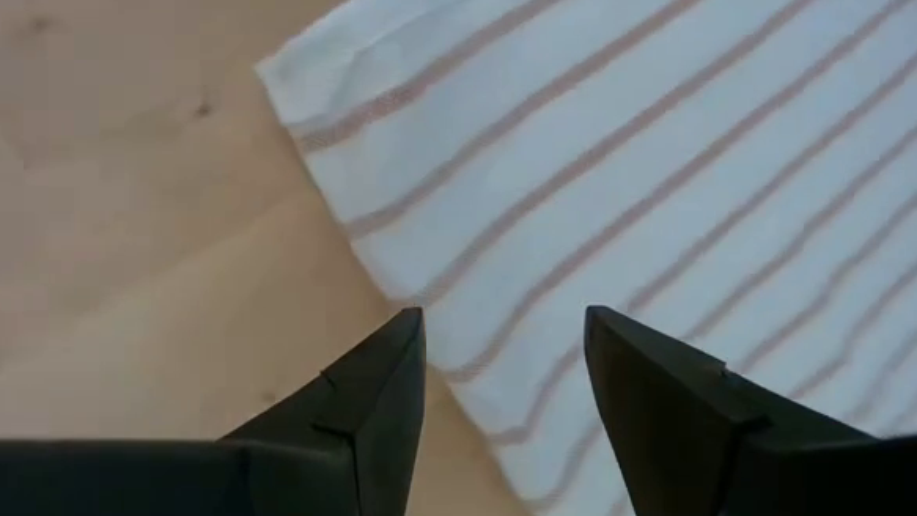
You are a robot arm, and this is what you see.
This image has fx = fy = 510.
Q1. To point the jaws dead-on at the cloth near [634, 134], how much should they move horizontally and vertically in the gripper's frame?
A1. 6.7 cm right, then 2.6 cm up

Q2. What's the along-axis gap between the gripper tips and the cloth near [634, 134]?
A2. ~12.7 cm

